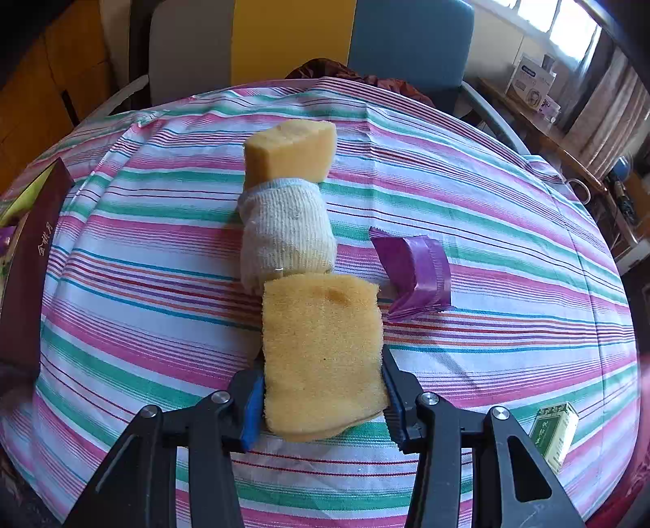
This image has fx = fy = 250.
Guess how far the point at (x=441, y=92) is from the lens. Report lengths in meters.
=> 0.562
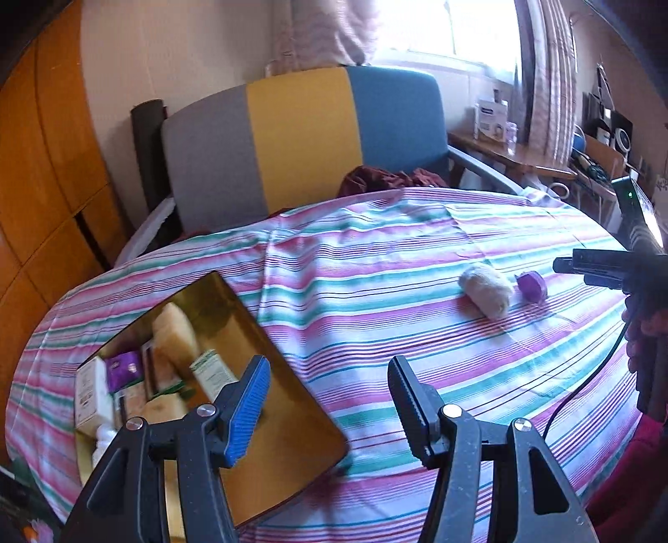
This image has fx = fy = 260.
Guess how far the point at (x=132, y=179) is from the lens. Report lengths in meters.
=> 0.966
